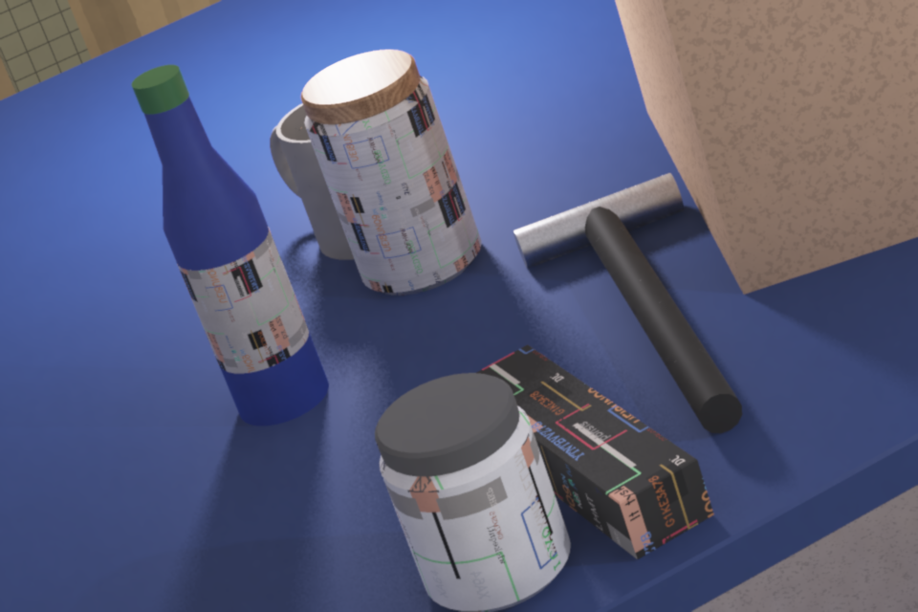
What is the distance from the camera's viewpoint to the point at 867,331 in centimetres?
129.5

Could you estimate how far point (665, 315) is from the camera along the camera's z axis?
52.31 inches

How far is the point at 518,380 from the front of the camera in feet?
4.24

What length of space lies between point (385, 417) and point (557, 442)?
10.8cm

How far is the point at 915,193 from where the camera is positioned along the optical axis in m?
1.36

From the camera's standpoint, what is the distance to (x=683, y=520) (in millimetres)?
1176

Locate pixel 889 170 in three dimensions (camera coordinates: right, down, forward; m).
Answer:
(0.257, -0.081, 1.348)

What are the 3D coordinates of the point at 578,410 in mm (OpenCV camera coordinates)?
(66, 58, 1243)

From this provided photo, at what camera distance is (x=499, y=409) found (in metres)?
1.14

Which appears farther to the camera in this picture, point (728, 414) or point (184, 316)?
point (184, 316)

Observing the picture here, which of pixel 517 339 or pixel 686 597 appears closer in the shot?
pixel 686 597

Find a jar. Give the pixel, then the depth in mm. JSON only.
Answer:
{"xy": [390, 172], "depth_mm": 1455}

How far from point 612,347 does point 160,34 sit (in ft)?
2.88

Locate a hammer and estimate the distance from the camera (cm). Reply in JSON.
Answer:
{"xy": [640, 286], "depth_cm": 136.8}

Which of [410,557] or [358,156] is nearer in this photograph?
[410,557]

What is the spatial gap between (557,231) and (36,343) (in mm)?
400

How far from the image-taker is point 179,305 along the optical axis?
1597 millimetres

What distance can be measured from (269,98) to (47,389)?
0.43 meters

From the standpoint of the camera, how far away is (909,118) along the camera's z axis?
1.33 m
